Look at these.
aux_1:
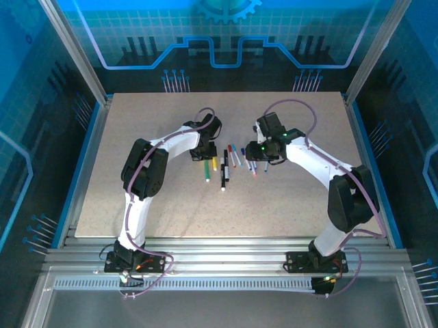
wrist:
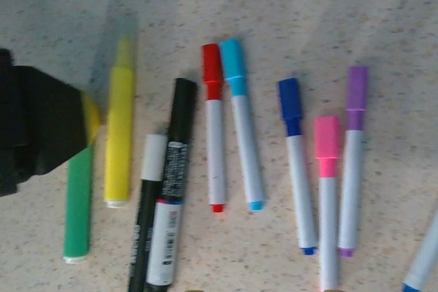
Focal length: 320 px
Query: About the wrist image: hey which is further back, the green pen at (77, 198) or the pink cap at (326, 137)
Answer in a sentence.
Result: For the green pen at (77, 198) versus the pink cap at (326, 137), the deeper object is the green pen.
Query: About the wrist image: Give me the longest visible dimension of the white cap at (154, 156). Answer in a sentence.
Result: In real life, the white cap at (154, 156) is about 0.031 metres long.
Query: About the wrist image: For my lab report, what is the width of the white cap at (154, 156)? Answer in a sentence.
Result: From the image, the width of the white cap at (154, 156) is estimated at 0.014 metres.
